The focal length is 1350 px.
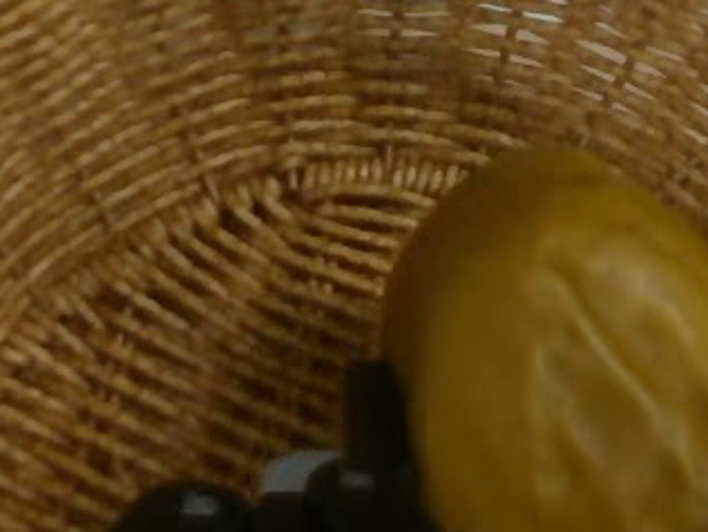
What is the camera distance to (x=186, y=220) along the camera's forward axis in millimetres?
278

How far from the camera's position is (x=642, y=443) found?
5.79 inches

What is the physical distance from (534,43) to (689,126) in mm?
34

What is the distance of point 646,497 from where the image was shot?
0.477ft

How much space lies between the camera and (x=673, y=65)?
264mm

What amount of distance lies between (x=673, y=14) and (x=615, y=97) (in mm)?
20

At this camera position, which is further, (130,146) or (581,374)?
(130,146)

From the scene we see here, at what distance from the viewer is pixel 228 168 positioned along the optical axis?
0.280m

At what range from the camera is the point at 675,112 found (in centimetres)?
26.7

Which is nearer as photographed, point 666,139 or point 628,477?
point 628,477

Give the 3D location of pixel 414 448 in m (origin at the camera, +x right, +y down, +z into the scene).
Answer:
(0.007, 0.020, 0.154)

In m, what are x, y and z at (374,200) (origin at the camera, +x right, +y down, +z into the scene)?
(0.004, -0.014, 0.284)

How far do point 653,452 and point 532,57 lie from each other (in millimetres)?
140

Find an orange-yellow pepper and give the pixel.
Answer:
(579, 403)

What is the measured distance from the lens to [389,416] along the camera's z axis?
0.523 ft

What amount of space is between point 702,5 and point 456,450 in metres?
0.137

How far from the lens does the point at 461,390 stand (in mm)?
153
